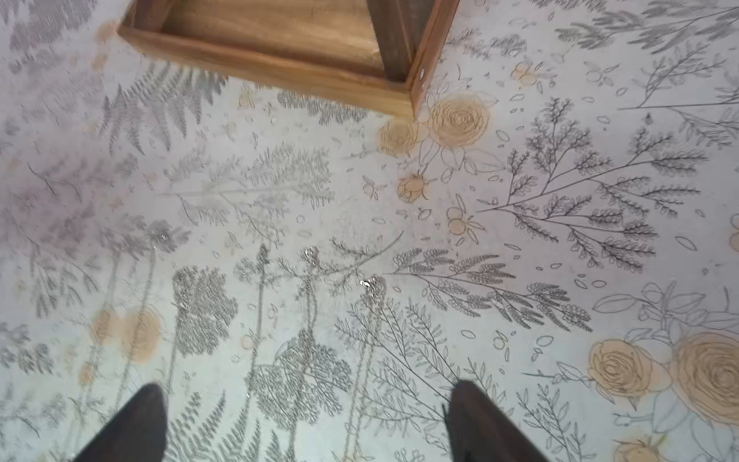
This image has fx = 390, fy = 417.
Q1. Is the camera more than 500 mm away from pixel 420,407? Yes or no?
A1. no

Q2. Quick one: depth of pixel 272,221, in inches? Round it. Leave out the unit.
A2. 11

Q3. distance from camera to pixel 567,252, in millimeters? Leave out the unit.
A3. 251

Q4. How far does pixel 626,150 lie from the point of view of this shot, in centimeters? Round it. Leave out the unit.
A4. 26

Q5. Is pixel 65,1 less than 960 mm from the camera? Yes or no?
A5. yes

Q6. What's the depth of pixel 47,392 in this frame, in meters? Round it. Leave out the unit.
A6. 0.30

